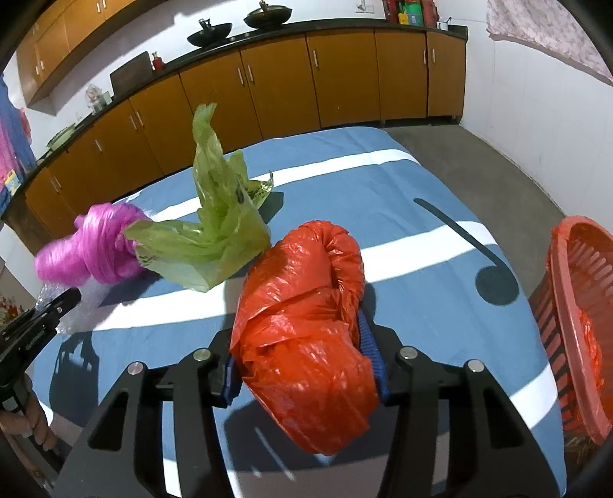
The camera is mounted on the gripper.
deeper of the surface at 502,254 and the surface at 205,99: surface at 205,99
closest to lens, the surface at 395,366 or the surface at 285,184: surface at 395,366
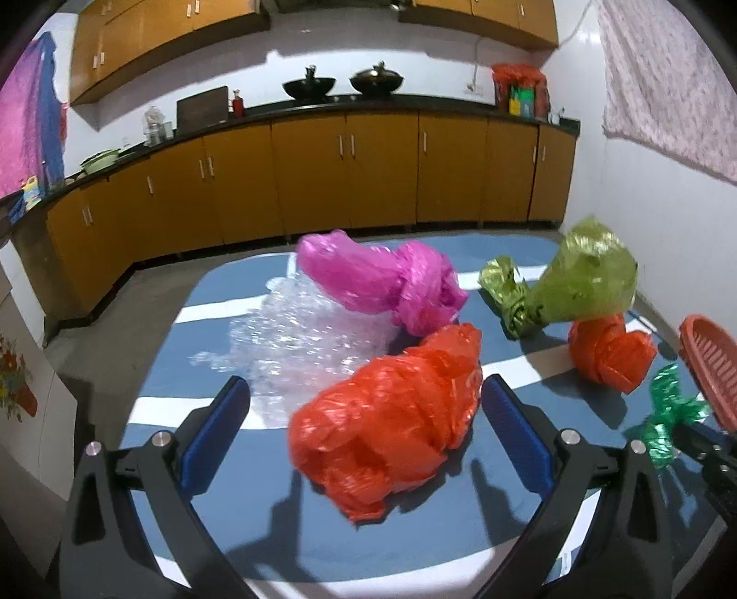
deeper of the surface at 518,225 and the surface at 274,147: surface at 518,225
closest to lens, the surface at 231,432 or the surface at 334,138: surface at 231,432
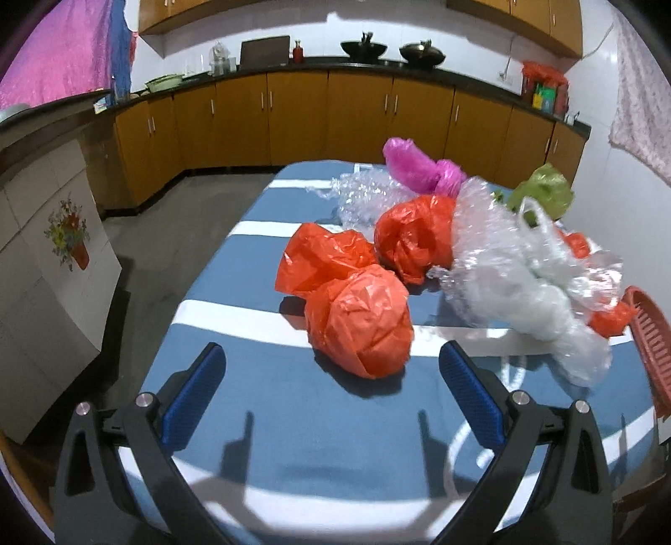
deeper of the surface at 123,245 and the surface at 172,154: surface at 172,154
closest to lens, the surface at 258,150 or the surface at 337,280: surface at 337,280
